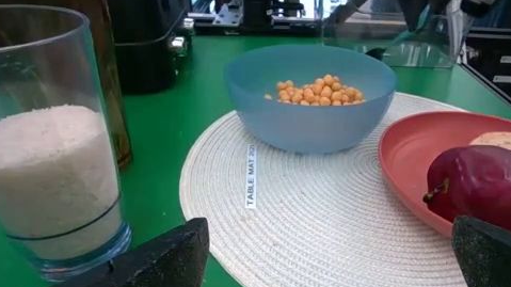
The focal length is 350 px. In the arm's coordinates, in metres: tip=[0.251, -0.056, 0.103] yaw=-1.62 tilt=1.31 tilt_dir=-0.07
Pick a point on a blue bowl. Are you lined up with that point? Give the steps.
Blue bowl: pixel (300, 128)
Spot straight below the gripper: below the picture
Error right in the picture ≈ -0.006 m
Error up in the picture ≈ 0.192 m
Picture right, in the arm's axes = (cos(yaw), sin(yaw)) = (cos(-1.62), sin(-1.62)) = (-0.049, -0.999)
Picture up, in the arm's axes = (-sin(yaw), cos(yaw)) = (0.999, -0.049)
Move = error right × picture right + error up × picture up = -0.006 × (-0.049, -0.999) + 0.192 × (0.999, -0.049) = (0.192, -0.003) m
Goal = tip + move = (0.251, -0.056) + (0.192, -0.003) = (0.443, -0.059) m
Distance to move = √(0.192² + (-0.003)²) = 0.192 m
Lined up (within 0.02 m)? 0.192 ≥ 0.02, so no
